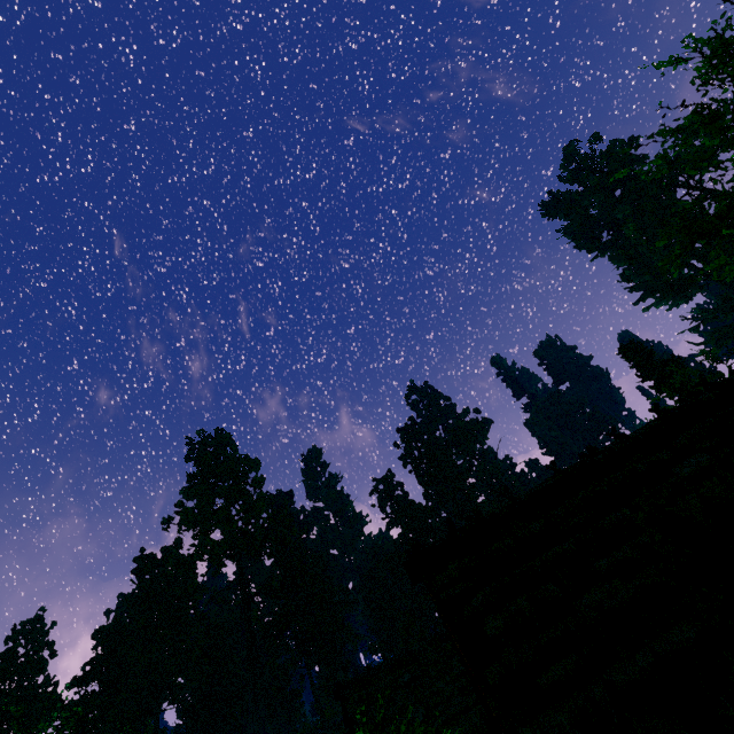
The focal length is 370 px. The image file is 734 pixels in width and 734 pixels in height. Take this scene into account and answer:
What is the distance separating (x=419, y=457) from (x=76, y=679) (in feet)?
181

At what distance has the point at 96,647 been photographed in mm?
43375

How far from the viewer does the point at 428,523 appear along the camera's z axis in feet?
215

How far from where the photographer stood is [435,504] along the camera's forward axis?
7569 cm

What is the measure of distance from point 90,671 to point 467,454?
62176 mm

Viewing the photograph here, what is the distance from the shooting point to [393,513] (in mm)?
67625

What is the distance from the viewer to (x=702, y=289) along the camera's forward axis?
67000mm

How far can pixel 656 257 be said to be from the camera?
6200 cm

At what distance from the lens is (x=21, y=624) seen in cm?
4897

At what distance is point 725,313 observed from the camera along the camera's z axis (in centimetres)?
6725

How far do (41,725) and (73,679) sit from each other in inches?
1214

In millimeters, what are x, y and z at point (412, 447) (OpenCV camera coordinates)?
(8918, 15918, 72250)

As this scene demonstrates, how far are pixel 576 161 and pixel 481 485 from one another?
229 feet

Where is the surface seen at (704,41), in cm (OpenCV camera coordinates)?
(1014, -976, 1102)

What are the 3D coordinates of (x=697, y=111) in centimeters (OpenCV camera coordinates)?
(1129, -871, 1252)

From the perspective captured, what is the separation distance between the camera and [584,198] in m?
70.2
